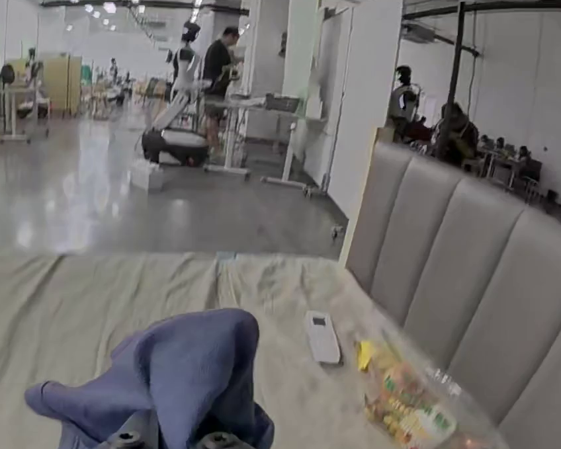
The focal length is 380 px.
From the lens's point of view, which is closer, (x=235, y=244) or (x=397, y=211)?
(x=397, y=211)

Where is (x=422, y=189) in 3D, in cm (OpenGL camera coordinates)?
(30.0, 7.5, -76.6)

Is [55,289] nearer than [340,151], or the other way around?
[55,289]

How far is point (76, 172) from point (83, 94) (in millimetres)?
3505

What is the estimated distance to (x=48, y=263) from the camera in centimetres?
77.4

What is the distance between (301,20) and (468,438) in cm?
425.2

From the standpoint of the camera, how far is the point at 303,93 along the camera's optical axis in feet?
12.18

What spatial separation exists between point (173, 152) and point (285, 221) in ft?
5.22

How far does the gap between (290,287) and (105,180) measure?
2754mm

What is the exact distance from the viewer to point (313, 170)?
397.0cm

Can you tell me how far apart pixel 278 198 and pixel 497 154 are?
613.7 cm

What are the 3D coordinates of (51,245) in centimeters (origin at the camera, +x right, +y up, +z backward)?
(-127.9, -10.6, -183.9)

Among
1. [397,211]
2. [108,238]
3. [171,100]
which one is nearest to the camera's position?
[397,211]

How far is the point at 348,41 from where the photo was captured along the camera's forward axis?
316.9 cm

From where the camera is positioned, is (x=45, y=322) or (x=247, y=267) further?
(x=247, y=267)

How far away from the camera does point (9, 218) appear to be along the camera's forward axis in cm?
207.6

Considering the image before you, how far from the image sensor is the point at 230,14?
611.5 centimetres

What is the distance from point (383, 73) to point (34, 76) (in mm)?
5684

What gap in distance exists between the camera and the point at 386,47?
2.43 m

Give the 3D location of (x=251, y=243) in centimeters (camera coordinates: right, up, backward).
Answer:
(-17.7, -11.8, -233.5)

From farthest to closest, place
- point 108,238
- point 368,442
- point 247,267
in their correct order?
1. point 108,238
2. point 247,267
3. point 368,442

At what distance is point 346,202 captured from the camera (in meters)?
3.04

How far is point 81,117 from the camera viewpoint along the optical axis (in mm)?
5789
